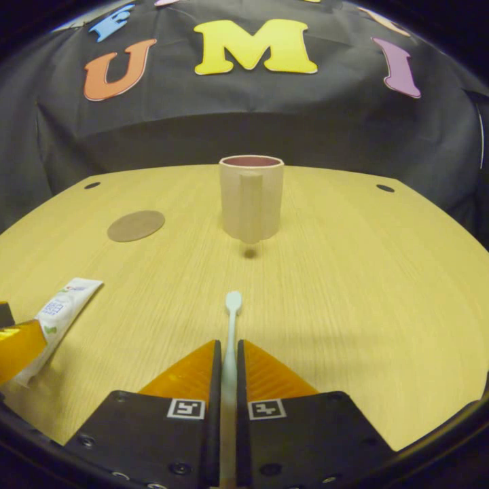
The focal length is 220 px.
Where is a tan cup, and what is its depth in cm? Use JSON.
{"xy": [251, 196], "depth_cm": 19.3}
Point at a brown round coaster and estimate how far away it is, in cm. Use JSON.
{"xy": [136, 225], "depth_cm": 31.2}
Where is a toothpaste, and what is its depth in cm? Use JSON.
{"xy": [62, 315], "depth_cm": 15.8}
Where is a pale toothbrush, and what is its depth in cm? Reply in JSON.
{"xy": [232, 309], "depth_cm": 17.9}
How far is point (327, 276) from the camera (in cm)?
21.2
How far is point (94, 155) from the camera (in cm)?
60.2
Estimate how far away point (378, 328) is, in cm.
15.2
